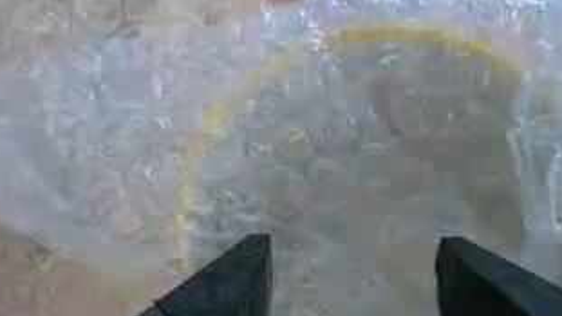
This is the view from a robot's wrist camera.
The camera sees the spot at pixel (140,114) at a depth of 24 centimeters.
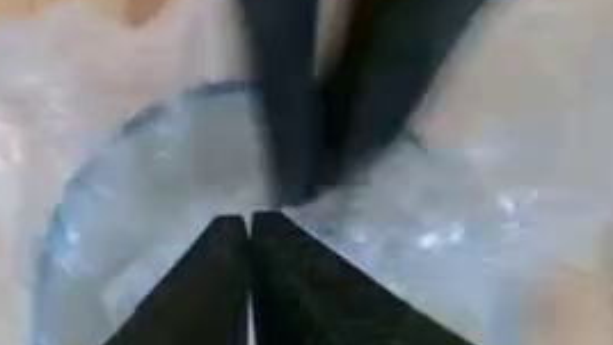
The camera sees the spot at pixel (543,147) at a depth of 24 centimeters.
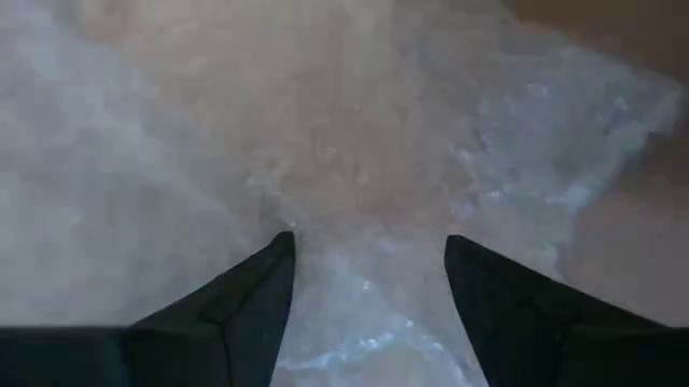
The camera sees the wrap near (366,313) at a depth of 11 centimeters.
